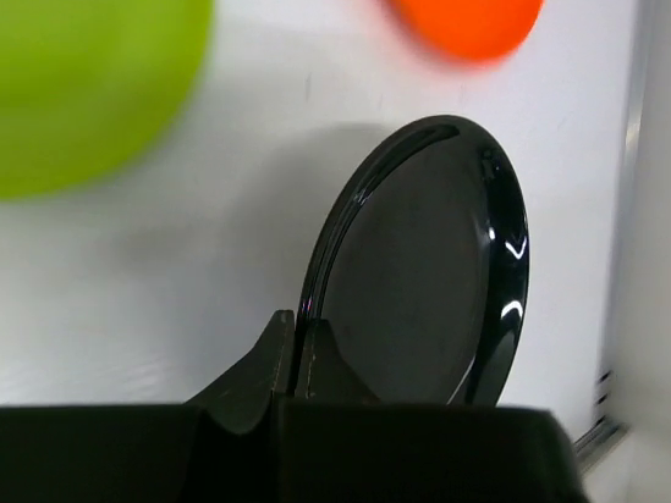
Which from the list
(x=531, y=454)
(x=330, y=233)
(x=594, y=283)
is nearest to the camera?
(x=531, y=454)

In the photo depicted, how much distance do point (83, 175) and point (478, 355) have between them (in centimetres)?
19.1

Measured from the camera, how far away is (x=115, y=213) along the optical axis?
0.632 feet

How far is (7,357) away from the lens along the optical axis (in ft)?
0.57

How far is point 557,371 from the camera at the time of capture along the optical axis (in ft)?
1.51

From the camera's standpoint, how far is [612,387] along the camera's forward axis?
584mm

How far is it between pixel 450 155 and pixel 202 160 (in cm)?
10.6

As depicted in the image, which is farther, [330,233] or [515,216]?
[515,216]

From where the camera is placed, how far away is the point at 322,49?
24.4 centimetres

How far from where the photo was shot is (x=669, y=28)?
0.49 meters

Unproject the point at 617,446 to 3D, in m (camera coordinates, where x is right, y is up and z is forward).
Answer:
(0.338, -0.233, 0.568)

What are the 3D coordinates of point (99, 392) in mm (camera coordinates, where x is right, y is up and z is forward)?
(-100, -60, 197)

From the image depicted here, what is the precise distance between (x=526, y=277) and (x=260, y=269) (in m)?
0.13

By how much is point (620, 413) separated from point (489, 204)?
507 millimetres

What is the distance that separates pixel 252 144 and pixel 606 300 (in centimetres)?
44.3

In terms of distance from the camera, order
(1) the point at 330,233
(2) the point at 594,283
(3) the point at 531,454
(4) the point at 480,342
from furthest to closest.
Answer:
1. (2) the point at 594,283
2. (4) the point at 480,342
3. (1) the point at 330,233
4. (3) the point at 531,454

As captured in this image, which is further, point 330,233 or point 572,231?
point 572,231

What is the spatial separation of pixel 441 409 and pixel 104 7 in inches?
7.79

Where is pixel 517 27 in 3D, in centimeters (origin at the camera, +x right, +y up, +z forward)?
(12.0, 14.8, 32.4)

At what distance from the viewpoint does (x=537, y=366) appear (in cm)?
43.2

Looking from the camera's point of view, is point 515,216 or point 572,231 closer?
point 515,216

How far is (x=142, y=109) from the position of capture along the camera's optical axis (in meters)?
0.19

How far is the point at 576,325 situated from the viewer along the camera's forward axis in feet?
1.54
